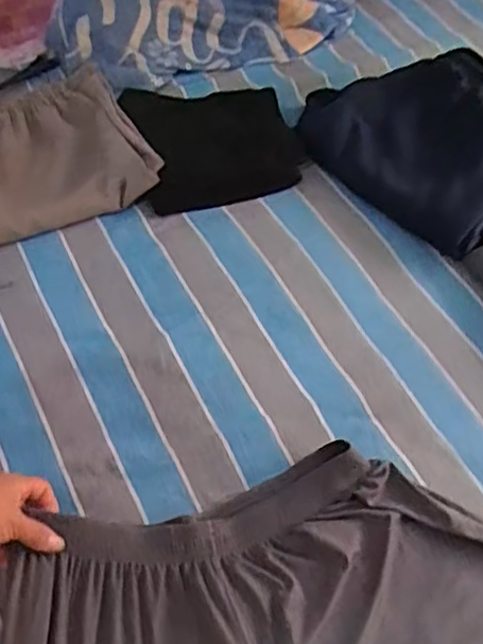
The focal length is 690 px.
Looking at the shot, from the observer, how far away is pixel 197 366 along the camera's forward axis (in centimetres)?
75.9

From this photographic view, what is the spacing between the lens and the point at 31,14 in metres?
1.174

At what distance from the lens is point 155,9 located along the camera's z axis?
1065 millimetres

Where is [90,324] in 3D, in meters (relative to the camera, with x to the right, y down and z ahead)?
(-0.169, 0.003, 0.764)

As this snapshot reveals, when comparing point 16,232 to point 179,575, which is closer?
point 179,575

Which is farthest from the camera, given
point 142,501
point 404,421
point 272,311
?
point 272,311

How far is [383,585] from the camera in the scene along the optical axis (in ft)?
2.074

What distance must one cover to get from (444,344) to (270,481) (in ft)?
0.900

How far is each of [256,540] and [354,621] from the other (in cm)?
11.0

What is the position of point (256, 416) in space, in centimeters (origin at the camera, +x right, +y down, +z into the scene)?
(1.5, 10.1, 72.9)

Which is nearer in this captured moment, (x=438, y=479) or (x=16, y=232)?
(x=438, y=479)

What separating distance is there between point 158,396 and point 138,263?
17.5cm

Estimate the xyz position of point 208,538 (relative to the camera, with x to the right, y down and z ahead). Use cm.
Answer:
(-3.1, 20.0, 62.6)

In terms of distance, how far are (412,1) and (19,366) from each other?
943mm

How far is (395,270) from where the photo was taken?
0.867m

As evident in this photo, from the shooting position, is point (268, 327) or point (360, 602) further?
point (268, 327)

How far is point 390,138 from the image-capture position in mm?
950

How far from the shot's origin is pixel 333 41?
3.881ft

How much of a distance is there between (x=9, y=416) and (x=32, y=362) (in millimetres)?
66

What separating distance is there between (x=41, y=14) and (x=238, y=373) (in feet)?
2.582

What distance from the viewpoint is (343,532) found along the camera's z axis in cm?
65.8

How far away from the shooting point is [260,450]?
71.7 centimetres

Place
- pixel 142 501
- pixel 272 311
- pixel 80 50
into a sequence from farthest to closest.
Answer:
pixel 80 50, pixel 272 311, pixel 142 501
